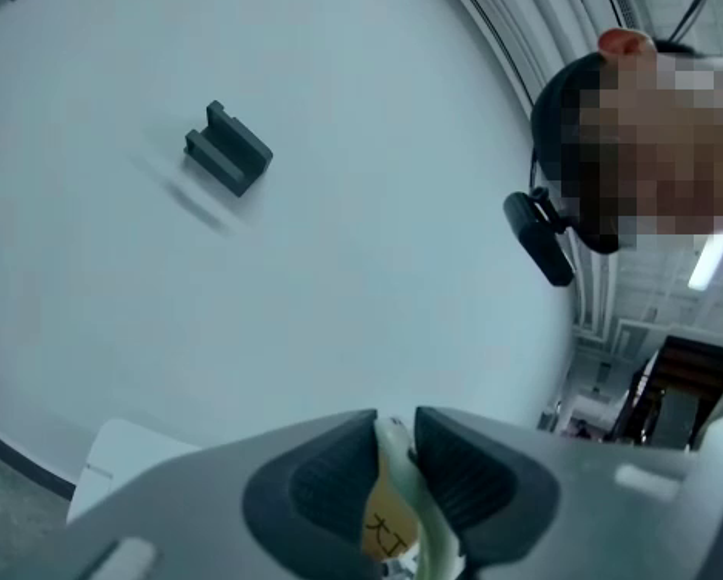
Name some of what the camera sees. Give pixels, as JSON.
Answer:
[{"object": "green handle", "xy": [430, 563]}]

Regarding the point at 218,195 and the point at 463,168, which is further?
the point at 463,168

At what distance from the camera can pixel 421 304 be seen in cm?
81.4

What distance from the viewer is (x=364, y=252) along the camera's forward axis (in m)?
0.673

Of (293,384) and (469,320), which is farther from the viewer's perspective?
(469,320)

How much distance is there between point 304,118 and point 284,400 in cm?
75.0

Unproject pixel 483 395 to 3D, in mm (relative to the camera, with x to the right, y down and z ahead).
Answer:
(709, 630, 1189)

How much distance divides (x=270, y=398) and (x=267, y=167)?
1.887 ft

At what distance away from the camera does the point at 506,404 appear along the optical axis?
1438 millimetres

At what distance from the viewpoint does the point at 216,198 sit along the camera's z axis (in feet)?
1.535

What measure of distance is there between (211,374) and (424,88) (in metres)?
1.145

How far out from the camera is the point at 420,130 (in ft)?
2.367

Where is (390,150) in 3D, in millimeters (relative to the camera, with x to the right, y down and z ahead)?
(84, -444, 674)

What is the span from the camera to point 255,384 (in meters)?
0.552

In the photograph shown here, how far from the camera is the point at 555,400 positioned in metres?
2.592

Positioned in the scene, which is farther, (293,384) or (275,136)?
(293,384)

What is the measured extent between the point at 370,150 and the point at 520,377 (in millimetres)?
1842

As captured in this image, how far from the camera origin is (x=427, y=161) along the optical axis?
75.5cm
